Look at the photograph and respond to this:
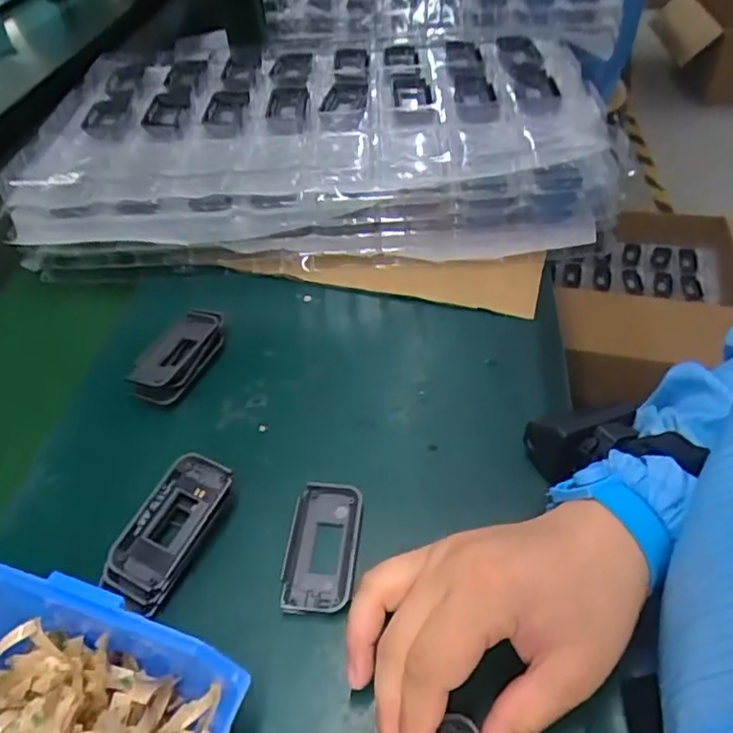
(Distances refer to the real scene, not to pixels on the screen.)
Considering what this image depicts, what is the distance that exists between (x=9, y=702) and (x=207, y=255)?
35.5cm

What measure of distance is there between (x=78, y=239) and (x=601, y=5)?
673 mm

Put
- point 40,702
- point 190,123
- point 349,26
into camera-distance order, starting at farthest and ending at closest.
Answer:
point 349,26 > point 190,123 > point 40,702

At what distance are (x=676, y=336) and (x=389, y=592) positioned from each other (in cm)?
114.9

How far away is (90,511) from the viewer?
377mm

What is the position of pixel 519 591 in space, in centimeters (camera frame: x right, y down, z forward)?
(6.3, 9.3, 24.6)

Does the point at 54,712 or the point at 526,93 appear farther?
the point at 526,93

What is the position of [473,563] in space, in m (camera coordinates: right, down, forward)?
(0.046, 0.085, 0.256)

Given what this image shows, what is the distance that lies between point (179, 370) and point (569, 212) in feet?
1.10

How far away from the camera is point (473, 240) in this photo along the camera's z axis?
498mm

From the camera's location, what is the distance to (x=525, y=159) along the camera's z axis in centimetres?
48.2

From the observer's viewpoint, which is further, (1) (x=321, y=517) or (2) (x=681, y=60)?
(2) (x=681, y=60)

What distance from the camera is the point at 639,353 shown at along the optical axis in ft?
4.03

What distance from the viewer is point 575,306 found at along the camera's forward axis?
1.20 meters

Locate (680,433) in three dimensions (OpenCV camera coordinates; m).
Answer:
(0.173, 0.037, 0.327)

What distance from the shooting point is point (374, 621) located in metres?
0.28

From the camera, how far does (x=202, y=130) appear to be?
55.5 centimetres

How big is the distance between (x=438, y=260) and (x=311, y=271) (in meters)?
0.11

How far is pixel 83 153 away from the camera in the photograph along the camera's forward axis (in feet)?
1.80

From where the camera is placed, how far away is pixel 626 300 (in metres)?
1.20

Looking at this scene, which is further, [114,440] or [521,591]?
[114,440]

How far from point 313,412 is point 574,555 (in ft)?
0.70

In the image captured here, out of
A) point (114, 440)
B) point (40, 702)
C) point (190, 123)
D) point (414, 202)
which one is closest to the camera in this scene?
point (40, 702)
